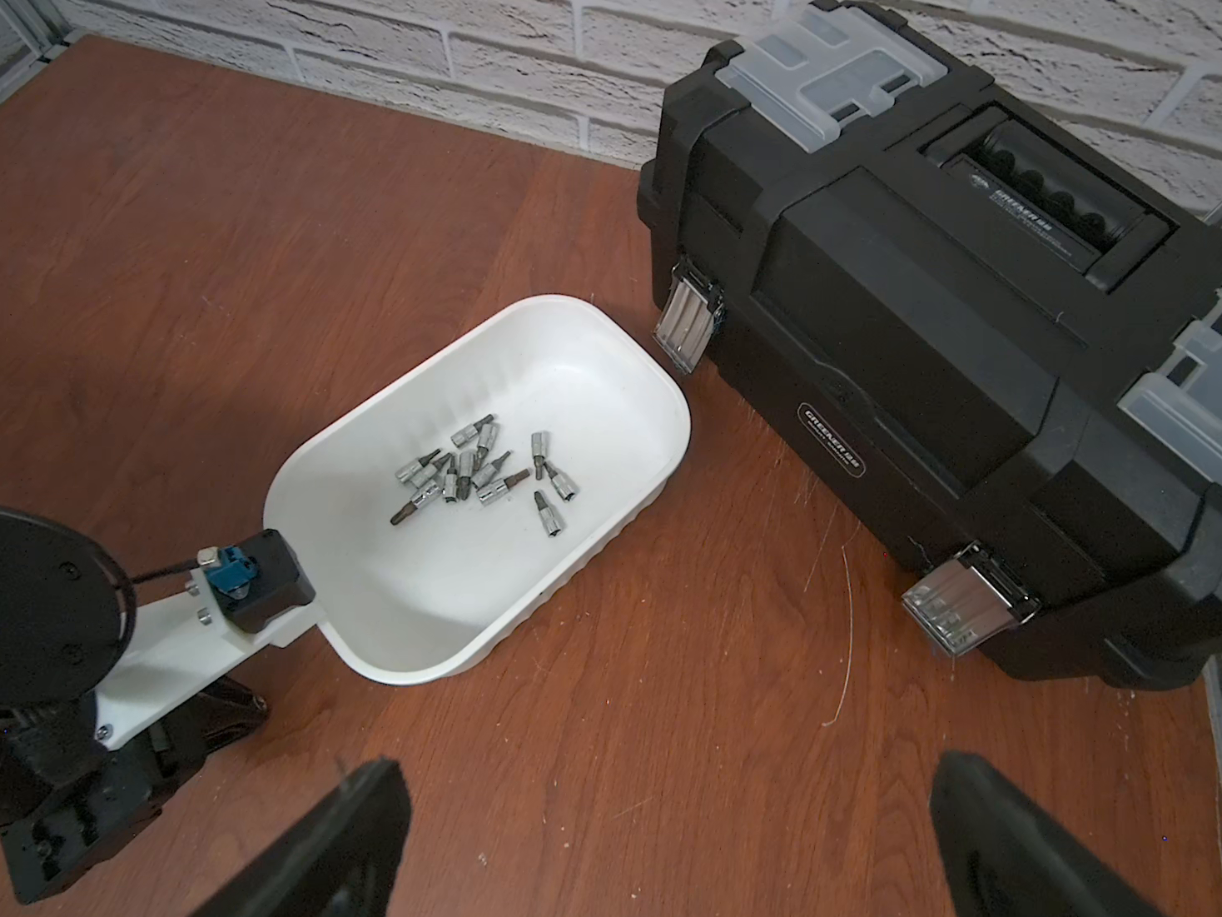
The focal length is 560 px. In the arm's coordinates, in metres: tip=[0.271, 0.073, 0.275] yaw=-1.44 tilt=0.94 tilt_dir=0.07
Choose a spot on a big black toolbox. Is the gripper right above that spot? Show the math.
Big black toolbox: pixel (1103, 427)
Where the gripper would land: (640, 786)
Error right in the image ≈ 0.193 m
Error up in the image ≈ 0.132 m
Image right, in the arm's axes = (cos(yaw), sin(yaw)) = (cos(-1.44), sin(-1.44)) = (0.130, -0.991)
Image up, in the arm's axes = (-sin(yaw), cos(yaw)) = (0.991, 0.130)
Move = error right × image right + error up × image up = 0.193 × (0.130, -0.991) + 0.132 × (0.991, 0.130) = (0.156, -0.174) m
New position = tip + move = (0.271, 0.073) + (0.156, -0.174) = (0.427, -0.101) m
Distance to move = √(0.156² + (-0.174)²) = 0.234 m
Lined up (within 0.02 m)? 0.234 ≥ 0.02, so no
